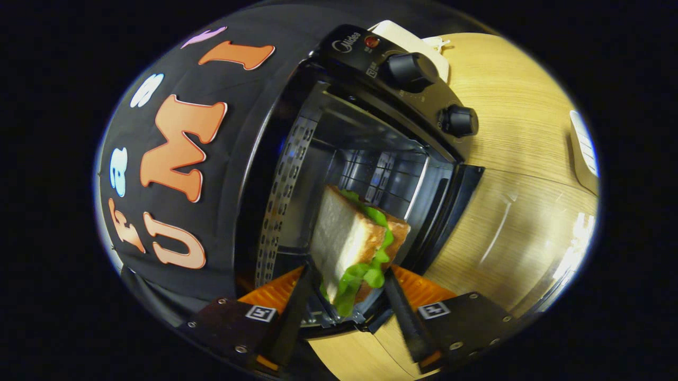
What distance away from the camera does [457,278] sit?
128 millimetres

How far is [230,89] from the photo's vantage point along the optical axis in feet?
1.06

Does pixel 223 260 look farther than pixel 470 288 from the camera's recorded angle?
Yes

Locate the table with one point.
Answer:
(519, 106)

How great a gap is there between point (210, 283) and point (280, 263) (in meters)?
0.68

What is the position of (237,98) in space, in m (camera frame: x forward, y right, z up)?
(0.349, -0.307, 0.327)

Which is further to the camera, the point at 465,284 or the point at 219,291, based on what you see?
the point at 219,291

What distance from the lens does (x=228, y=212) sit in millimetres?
465

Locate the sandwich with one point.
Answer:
(353, 244)

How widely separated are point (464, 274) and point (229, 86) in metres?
0.68

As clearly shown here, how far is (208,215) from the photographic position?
0.44m

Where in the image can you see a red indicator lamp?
[372, 41]

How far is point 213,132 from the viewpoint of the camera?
0.36 metres

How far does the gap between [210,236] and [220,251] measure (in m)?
0.08

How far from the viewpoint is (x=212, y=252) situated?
0.48m

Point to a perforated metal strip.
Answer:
(277, 211)

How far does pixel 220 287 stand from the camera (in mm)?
545

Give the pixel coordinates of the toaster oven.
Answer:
[296, 174]

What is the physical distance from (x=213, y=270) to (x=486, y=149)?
0.90 metres

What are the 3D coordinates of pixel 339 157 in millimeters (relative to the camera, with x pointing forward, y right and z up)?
(280, -7, 75)

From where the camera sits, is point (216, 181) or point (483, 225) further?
point (216, 181)

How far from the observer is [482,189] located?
0.439 ft
